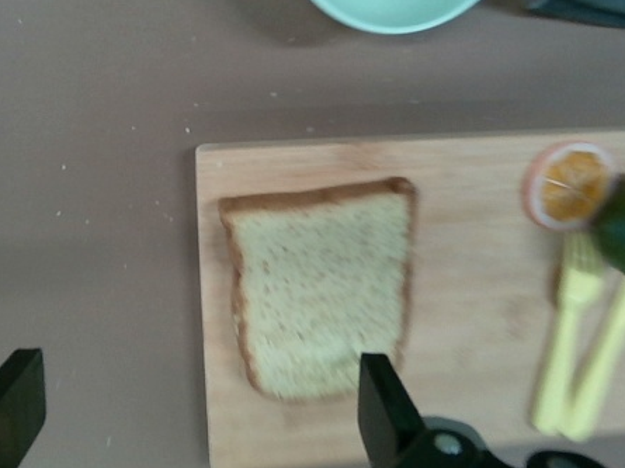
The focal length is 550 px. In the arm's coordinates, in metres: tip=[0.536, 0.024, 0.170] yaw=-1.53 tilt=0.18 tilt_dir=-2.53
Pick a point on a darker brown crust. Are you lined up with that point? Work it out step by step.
Darker brown crust: at (231, 207)
Going straight down, the gripper lands at: (193, 196)
Gap right in the image ≈ 0.022 m
Gap up in the image ≈ -0.005 m
Image right, in the arm's axes = (cos(yaw), sin(yaw)) = (cos(-1.53), sin(-1.53)) = (0.041, -0.999)
Image up, in the arm's axes = (-sin(yaw), cos(yaw)) = (0.999, 0.041)
Move = gap right * image right + gap up * image up = 0.022 * (0.041, -0.999) + (-0.005) * (0.999, 0.041) = (-0.004, -0.022) m
Goal = tip + move = (0.536, 0.024) + (-0.004, -0.022) = (0.532, 0.002) m
Length of the move = sqrt((-0.004)^2 + (-0.022)^2) = 0.022 m
Lined up (within 0.02 m)? 0.022 >= 0.02, so no
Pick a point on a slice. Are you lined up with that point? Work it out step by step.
Slice: at (320, 256)
Going straight down, the gripper lands at: (193, 196)
Gap right in the image ≈ 0.074 m
Gap up in the image ≈ -0.037 m
Image right, in the arm's axes = (cos(yaw), sin(yaw)) = (cos(-1.53), sin(-1.53)) = (0.041, -0.999)
Image up, in the arm's axes = (-sin(yaw), cos(yaw)) = (0.999, 0.041)
Move = gap right * image right + gap up * image up = 0.074 * (0.041, -0.999) + (-0.037) * (0.999, 0.041) = (-0.034, -0.075) m
Goal = tip + move = (0.536, 0.024) + (-0.034, -0.075) = (0.502, -0.051) m
Length of the move = sqrt((-0.034)^2 + (-0.075)^2) = 0.082 m
Lined up (within 0.02 m)? 0.082 >= 0.02, so no
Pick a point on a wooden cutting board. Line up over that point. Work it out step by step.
Wooden cutting board: at (483, 263)
Going straight down, the gripper lands at: (193, 196)
Gap right in the image ≈ 0.187 m
Gap up in the image ≈ -0.056 m
Image right, in the arm's axes = (cos(yaw), sin(yaw)) = (cos(-1.53), sin(-1.53)) = (0.041, -0.999)
Image up, in the arm's axes = (-sin(yaw), cos(yaw)) = (0.999, 0.041)
Move = gap right * image right + gap up * image up = 0.187 * (0.041, -0.999) + (-0.056) * (0.999, 0.041) = (-0.048, -0.189) m
Goal = tip + move = (0.536, 0.024) + (-0.048, -0.189) = (0.488, -0.165) m
Length of the move = sqrt((-0.048)^2 + (-0.189)^2) = 0.195 m
Lined up before moving (within 0.02 m)? 0.195 >= 0.02, so no
